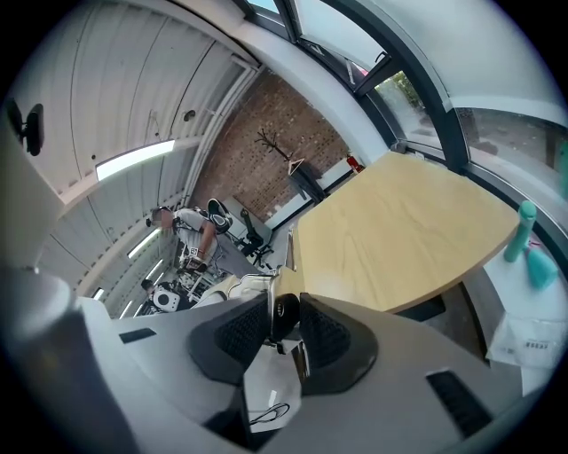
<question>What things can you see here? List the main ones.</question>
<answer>wooden tabletop, people, office chair, coat stand, windows, ceiling lights, teal bottle, gripper</answer>
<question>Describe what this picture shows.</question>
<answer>A tilted fisheye view from a gripper shows a light wooden tabletop beside large windows, with people and equipment further back in a room with a brick wall.</answer>
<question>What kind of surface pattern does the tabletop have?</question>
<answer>The tabletop has a pale wood-grain pattern.</answer>
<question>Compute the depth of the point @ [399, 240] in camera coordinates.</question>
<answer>About 0.8 feet from the camera.</answer>
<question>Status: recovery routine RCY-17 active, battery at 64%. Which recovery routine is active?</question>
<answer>The active recovery routine is RCY-17.</answer>
